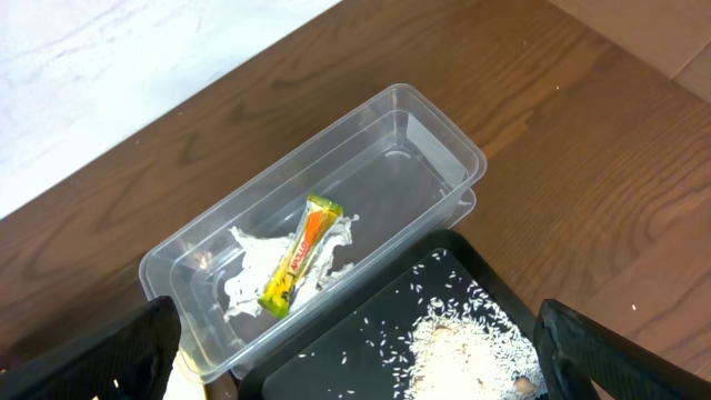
Depth of the black tray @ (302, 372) from the viewer in cm? Round it. Digits only.
Answer: 37
My camera shows the black tray; should I move up or down in this frame to point straight at it?
Answer: down
In the photo, does the black tray appear to the left of the hand? True or false?
Answer: True.
